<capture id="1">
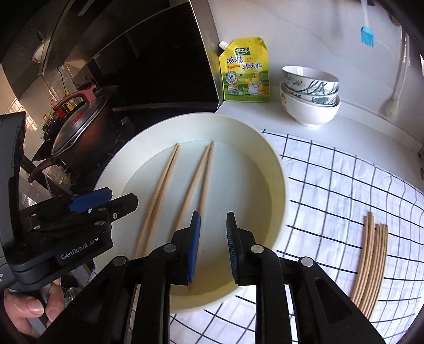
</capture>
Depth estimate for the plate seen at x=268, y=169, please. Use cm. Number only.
21.5
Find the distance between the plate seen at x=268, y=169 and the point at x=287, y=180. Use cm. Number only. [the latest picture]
5.8
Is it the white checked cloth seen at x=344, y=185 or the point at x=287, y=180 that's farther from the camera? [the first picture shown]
white checked cloth seen at x=344, y=185
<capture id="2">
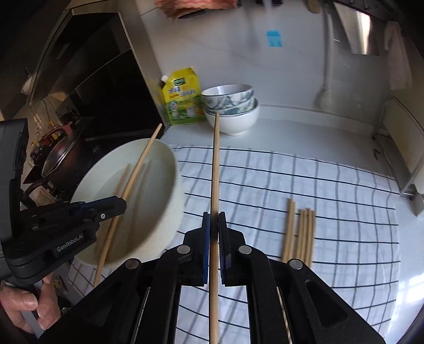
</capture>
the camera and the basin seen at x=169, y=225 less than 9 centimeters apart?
no
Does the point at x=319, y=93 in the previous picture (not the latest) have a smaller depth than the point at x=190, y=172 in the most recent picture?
yes
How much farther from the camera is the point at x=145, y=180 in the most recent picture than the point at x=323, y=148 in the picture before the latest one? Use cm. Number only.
9.4
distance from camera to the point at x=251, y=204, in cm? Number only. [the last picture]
27.7
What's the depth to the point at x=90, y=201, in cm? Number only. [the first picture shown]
14.8
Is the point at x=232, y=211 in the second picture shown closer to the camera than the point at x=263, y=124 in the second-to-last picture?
yes
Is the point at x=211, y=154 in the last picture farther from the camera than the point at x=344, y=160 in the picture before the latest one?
yes
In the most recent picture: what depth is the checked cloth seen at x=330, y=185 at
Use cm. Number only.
25.3
